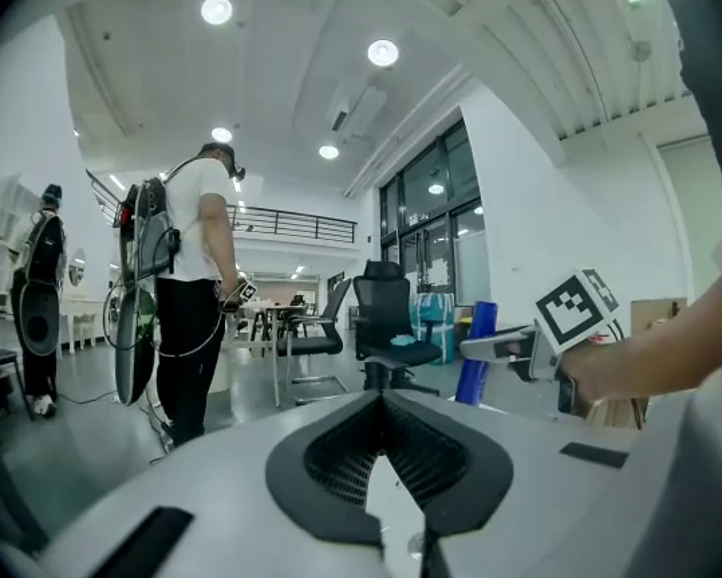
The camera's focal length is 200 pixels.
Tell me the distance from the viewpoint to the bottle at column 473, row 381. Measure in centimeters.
approx. 25.5 cm
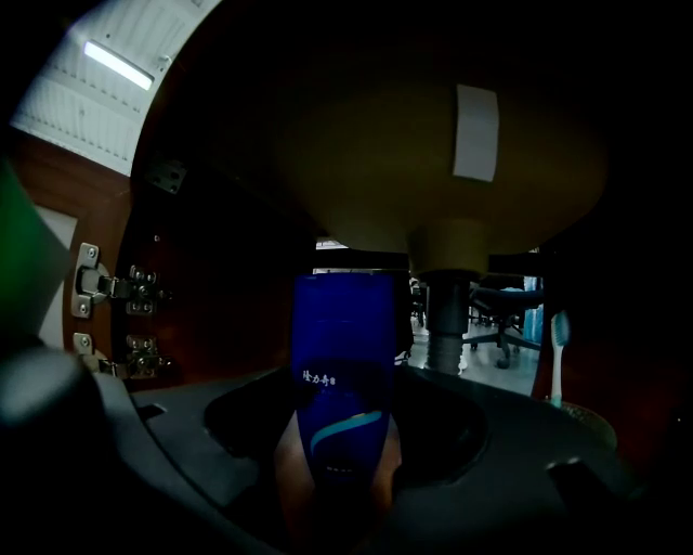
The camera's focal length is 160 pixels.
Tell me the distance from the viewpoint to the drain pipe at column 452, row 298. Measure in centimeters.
approx. 12.1 cm
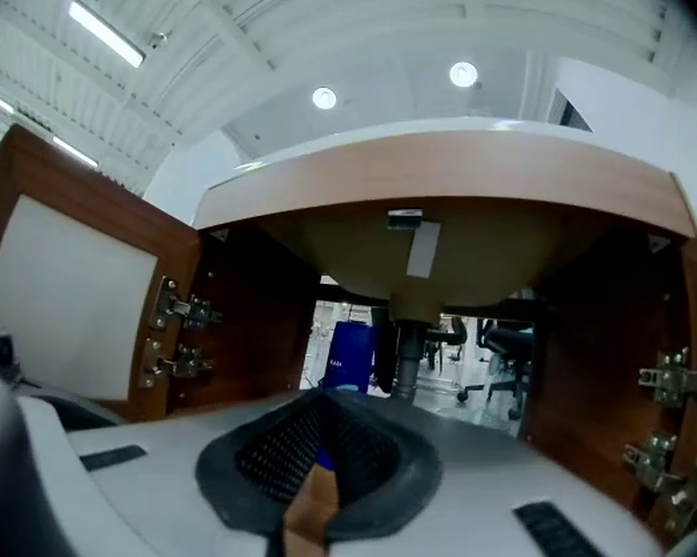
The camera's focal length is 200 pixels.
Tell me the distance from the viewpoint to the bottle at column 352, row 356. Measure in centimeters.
approx. 22.1 cm
